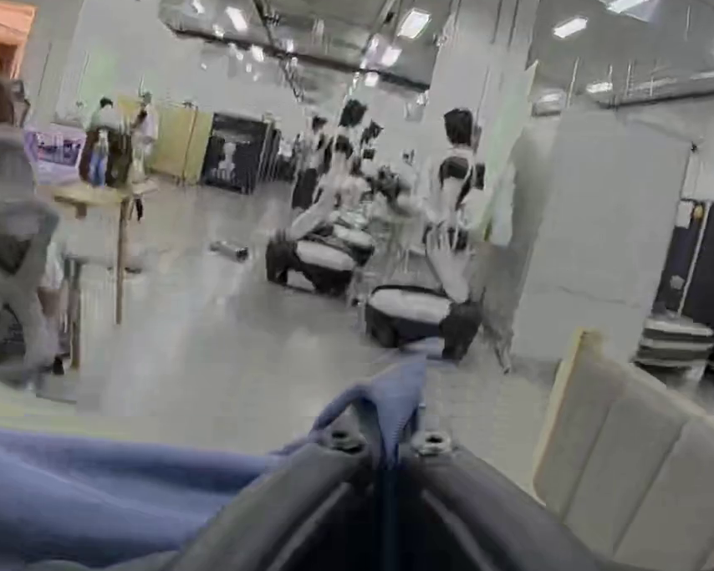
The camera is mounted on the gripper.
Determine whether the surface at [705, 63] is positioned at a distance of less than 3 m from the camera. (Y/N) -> N
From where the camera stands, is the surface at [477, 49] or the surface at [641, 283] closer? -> The surface at [641, 283]
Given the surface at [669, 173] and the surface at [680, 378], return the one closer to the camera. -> The surface at [669, 173]
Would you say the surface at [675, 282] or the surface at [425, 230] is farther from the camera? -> The surface at [675, 282]
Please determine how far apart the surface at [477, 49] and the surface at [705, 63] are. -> 4.12 m
